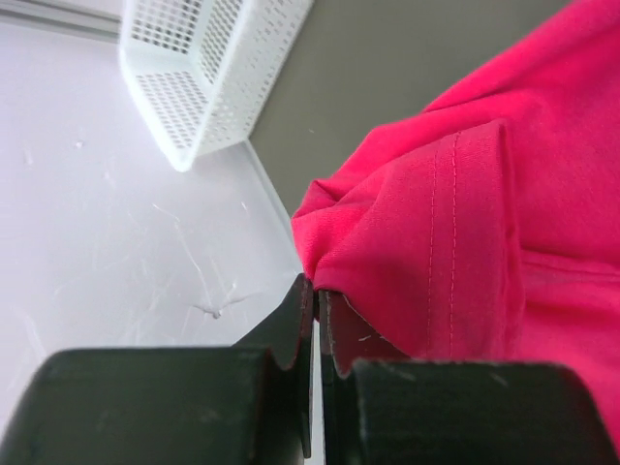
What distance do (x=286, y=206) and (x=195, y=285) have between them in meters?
0.150

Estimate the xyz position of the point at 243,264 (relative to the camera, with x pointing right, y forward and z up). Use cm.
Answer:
(-9.6, 51.1, -4.3)

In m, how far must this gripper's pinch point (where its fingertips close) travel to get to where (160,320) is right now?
0.327

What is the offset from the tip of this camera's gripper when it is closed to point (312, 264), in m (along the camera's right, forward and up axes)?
(-0.002, -0.014, 0.008)

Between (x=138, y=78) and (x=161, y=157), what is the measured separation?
0.127 meters

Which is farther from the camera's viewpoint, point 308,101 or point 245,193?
point 245,193

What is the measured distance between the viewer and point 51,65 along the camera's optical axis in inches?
19.56

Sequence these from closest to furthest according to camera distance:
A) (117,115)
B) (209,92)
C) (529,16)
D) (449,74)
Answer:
(529,16)
(449,74)
(117,115)
(209,92)

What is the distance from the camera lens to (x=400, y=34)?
34.7 centimetres

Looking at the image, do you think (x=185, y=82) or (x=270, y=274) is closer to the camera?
(x=270, y=274)

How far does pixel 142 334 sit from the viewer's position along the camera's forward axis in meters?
0.399

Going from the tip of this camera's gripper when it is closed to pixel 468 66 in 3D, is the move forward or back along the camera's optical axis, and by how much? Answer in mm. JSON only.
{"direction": "forward", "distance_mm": 160}

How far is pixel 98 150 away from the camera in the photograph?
18.68 inches

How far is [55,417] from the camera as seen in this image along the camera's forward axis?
0.031m

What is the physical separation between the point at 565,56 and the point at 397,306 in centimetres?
16.9

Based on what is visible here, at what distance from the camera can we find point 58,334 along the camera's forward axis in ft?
1.170

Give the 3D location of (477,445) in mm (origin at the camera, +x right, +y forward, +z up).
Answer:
(13, 29, -16)

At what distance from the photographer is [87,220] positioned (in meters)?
0.425

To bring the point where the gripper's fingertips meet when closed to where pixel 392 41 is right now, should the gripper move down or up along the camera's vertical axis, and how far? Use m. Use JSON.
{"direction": "up", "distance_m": 0.200}

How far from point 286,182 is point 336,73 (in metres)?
0.149

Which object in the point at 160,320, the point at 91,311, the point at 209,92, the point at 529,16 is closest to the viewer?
the point at 529,16

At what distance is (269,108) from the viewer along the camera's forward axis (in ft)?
1.601

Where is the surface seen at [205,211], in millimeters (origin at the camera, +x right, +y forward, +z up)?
(-149, 518, 29)

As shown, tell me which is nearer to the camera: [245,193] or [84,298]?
[84,298]

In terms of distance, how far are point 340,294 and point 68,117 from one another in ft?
1.663

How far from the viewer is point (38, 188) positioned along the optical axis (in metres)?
0.411

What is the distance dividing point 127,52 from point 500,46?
1.667 feet
